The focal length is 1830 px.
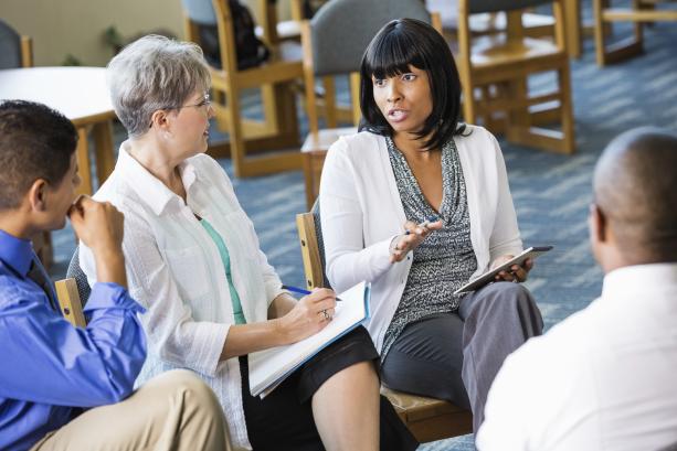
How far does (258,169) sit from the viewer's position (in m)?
9.07

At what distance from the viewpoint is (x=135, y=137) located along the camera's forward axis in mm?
3583

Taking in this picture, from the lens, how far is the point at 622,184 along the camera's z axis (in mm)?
2289

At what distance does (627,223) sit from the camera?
230 centimetres

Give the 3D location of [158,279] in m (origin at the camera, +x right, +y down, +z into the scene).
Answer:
(-0.33, 0.10, 3.36)

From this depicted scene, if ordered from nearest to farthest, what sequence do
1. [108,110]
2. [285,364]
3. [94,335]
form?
1. [94,335]
2. [285,364]
3. [108,110]

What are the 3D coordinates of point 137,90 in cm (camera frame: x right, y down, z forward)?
(-38, -26, 350)

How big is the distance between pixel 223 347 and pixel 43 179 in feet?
2.37

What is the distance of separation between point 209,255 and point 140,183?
0.63 ft

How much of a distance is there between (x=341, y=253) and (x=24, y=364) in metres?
1.31

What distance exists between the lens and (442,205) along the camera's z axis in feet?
13.2

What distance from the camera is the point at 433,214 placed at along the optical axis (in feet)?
13.2

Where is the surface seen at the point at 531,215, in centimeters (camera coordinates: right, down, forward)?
(79, -4, 745)

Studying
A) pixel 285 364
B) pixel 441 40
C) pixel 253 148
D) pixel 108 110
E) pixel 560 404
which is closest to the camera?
pixel 560 404

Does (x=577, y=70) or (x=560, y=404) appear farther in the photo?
(x=577, y=70)

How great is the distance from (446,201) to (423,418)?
0.58 metres

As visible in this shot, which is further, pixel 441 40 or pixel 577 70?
pixel 577 70

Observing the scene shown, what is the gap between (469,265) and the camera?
401 centimetres

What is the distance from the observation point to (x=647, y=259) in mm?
2308

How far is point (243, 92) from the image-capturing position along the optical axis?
12160 millimetres

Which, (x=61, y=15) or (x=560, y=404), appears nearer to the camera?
(x=560, y=404)

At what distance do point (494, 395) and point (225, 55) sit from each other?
20.8 ft

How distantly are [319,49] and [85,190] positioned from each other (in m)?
1.60
